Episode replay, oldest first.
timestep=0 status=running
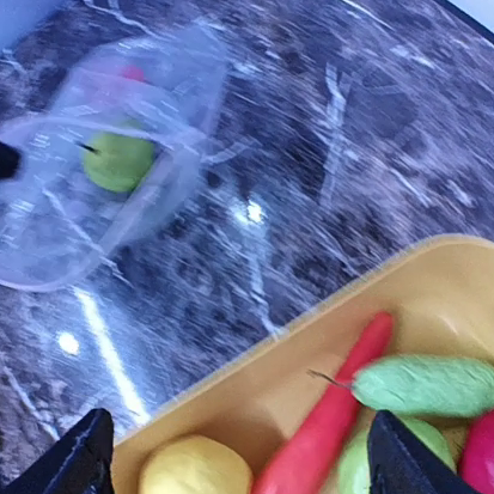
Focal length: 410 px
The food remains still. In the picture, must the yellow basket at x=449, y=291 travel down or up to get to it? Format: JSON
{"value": "down"}

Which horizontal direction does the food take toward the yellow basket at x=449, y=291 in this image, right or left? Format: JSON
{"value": "right"}

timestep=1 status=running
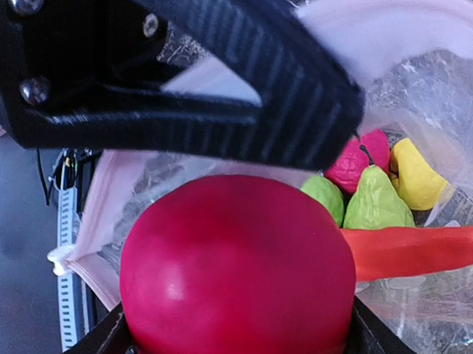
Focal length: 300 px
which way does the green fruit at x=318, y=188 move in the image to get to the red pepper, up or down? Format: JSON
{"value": "down"}

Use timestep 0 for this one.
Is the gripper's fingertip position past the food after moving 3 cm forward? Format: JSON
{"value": false}

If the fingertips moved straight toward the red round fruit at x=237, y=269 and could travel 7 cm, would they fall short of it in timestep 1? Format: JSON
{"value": false}

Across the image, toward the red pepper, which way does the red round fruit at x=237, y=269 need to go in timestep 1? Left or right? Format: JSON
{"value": "right"}

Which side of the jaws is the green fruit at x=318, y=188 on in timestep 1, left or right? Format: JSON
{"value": "right"}

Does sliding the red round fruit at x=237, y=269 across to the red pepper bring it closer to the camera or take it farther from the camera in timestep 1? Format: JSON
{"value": "farther"}

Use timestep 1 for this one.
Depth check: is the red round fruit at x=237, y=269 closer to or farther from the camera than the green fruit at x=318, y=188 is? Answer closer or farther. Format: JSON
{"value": "closer"}

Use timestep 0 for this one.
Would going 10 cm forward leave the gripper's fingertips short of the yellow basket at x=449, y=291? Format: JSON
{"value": true}

